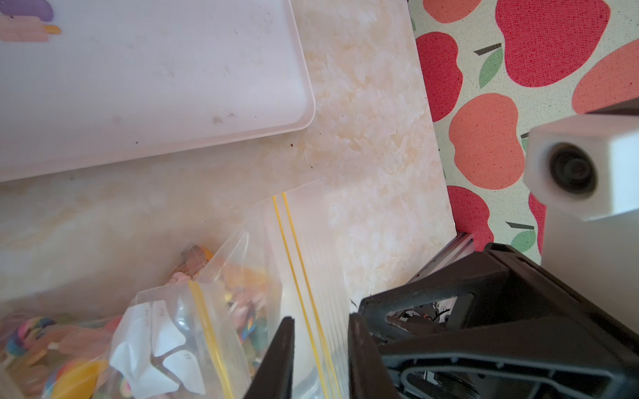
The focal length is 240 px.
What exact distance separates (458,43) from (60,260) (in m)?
0.683

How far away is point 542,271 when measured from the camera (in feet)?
0.401

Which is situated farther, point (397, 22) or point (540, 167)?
point (397, 22)

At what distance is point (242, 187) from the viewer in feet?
0.859

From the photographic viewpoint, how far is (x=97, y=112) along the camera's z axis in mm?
190

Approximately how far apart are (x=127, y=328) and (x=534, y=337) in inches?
7.56

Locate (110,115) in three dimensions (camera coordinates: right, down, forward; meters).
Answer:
(-0.173, -0.065, 0.195)

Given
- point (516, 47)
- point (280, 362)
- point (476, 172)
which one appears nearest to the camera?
point (280, 362)

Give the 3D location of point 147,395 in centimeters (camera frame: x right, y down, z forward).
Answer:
(-10.0, 10.7, 14.4)

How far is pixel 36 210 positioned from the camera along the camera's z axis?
0.562 feet

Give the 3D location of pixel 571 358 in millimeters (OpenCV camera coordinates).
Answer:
(87, 51, 86)

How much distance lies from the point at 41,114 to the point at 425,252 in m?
0.529

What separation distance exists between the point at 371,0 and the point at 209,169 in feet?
1.314

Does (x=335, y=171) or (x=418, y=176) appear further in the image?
(x=418, y=176)

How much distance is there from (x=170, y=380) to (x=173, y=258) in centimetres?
10.6

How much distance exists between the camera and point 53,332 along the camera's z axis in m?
0.154

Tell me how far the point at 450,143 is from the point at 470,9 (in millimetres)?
253

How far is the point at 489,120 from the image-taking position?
19.69 inches

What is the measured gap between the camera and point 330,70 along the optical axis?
347 millimetres

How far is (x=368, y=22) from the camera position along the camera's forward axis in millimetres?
405

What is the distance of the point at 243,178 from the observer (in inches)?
10.35

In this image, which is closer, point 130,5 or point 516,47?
point 130,5

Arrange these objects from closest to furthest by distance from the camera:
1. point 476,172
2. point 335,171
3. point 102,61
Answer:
point 102,61 → point 335,171 → point 476,172
